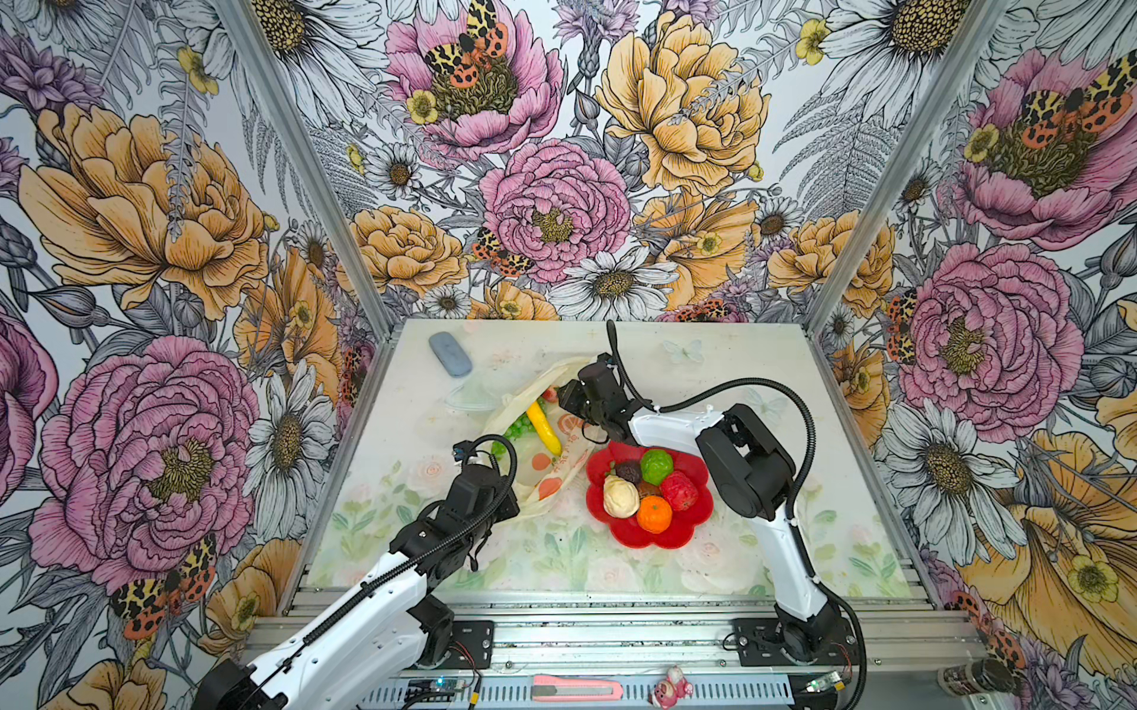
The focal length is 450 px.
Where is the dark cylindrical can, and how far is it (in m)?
(996, 675), 0.642 m
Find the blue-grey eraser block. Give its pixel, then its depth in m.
(449, 353), 1.136 m
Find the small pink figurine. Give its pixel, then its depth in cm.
(665, 694), 68.9 cm
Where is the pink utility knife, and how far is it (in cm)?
(546, 687), 70.7 cm
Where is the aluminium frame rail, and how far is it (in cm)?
(627, 631), 78.8 cm
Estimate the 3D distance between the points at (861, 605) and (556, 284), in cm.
94.2
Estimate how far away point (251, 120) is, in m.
0.78
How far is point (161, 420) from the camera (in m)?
0.61
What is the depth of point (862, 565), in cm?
83.9
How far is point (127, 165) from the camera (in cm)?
56.0
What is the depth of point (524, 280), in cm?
116.1
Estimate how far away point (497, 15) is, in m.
0.75
